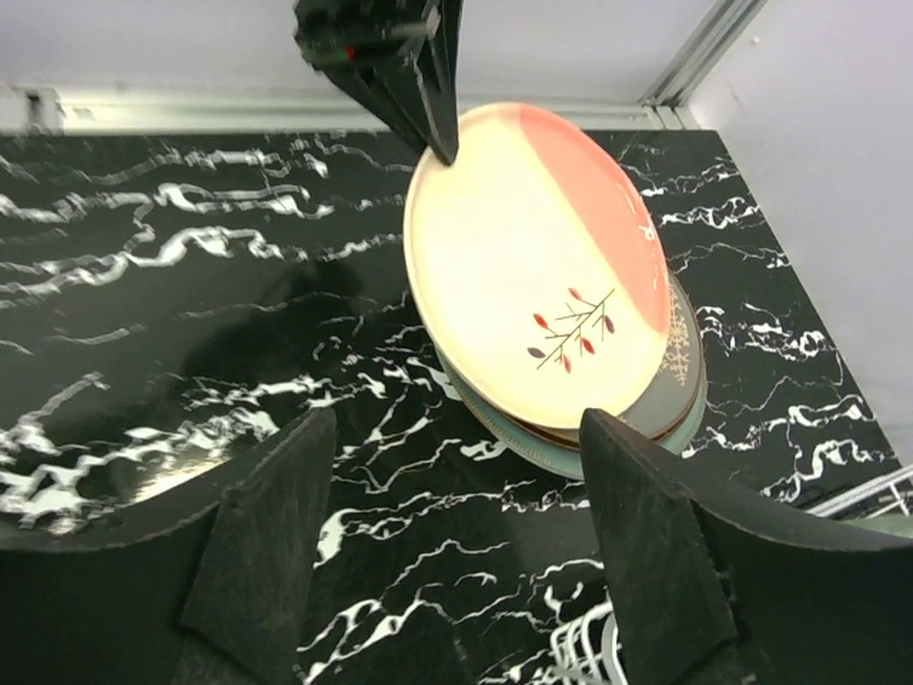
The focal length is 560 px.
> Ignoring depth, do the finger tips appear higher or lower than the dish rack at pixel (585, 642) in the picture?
higher
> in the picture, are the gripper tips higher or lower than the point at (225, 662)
higher
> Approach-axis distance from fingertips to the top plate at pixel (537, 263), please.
around 18.7 cm
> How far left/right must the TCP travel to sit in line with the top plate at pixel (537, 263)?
5.0 cm right
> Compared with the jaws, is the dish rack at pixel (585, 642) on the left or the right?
right
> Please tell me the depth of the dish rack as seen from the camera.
around 35.9 cm
